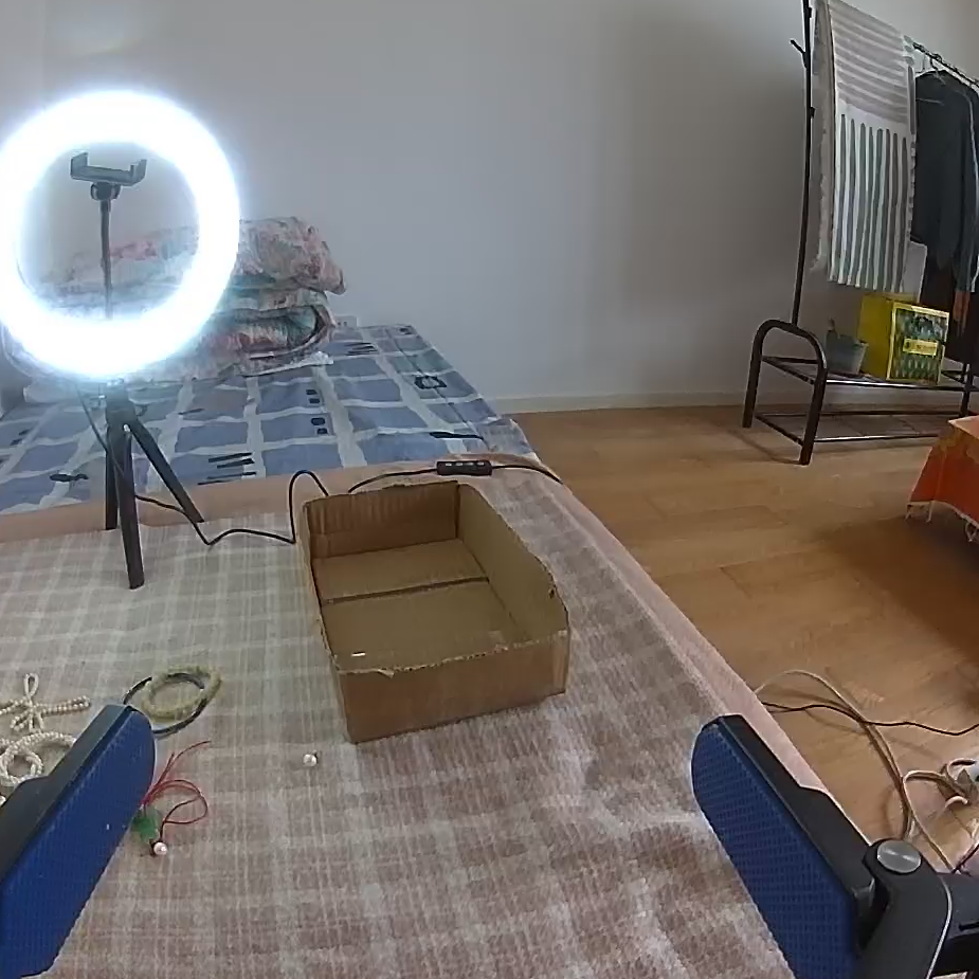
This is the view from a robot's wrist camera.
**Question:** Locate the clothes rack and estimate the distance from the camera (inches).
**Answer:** (808,173), 57.9 in

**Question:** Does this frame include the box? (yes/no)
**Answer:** Yes

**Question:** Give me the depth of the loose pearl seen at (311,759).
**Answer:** 16.1 in

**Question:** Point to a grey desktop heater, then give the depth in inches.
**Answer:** I can't tell, because I don't see any grey desktop heater.

